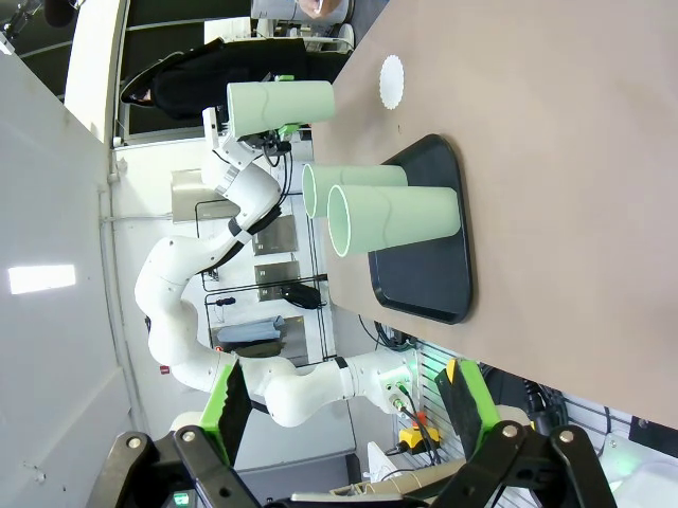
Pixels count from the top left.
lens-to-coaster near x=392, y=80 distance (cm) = 60.5
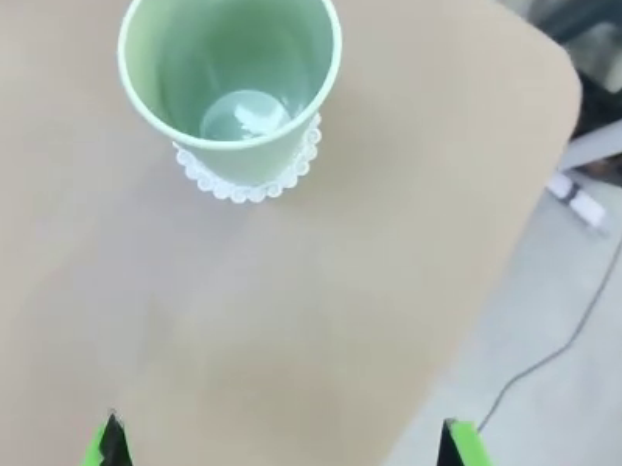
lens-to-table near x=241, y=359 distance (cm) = 36.2
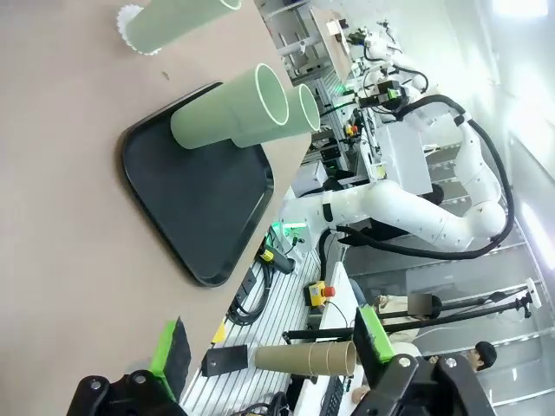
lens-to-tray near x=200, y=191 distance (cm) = 47.7
